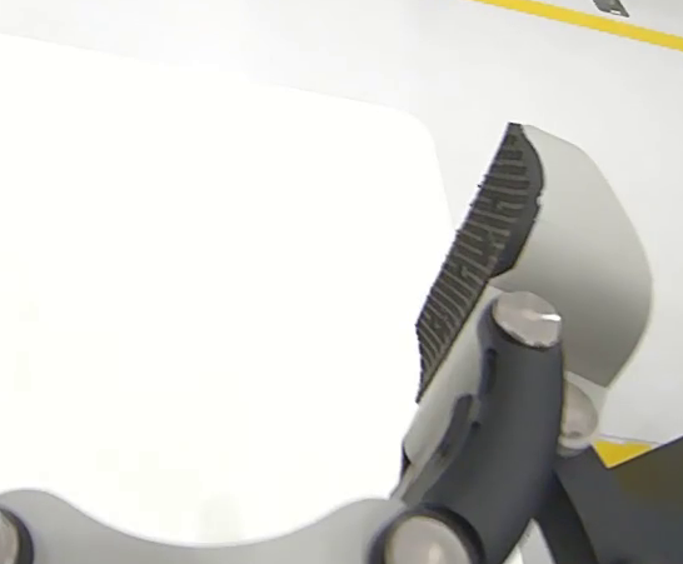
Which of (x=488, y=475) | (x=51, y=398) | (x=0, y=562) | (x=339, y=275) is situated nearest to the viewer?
(x=0, y=562)

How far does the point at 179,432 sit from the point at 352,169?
0.223 metres

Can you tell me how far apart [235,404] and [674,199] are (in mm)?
1643

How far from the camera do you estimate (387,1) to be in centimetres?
177.2

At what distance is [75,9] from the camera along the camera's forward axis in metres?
1.355

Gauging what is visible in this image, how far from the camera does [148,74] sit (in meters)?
0.433

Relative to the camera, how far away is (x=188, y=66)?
1.373 metres

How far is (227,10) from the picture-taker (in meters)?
1.525

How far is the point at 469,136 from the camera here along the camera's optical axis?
155.3cm

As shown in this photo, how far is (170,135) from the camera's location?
16.18 inches

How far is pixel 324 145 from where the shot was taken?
17.77 inches

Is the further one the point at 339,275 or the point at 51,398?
the point at 339,275

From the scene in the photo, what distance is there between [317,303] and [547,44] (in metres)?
1.817

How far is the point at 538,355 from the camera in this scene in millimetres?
90

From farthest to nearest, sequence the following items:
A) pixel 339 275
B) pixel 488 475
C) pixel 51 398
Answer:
pixel 339 275, pixel 51 398, pixel 488 475

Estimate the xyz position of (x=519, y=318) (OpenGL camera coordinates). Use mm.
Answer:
(24, -5, -92)

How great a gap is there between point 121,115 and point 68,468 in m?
0.237

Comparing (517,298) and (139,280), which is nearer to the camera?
(517,298)

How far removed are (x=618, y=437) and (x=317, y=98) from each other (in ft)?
3.391

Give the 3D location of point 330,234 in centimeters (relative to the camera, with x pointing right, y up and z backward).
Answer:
(-0.9, 3.0, -41.2)

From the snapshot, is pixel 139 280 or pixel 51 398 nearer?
pixel 51 398

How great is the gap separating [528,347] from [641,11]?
2569mm

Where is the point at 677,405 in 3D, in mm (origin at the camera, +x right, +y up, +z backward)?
(641, -233, -1351)
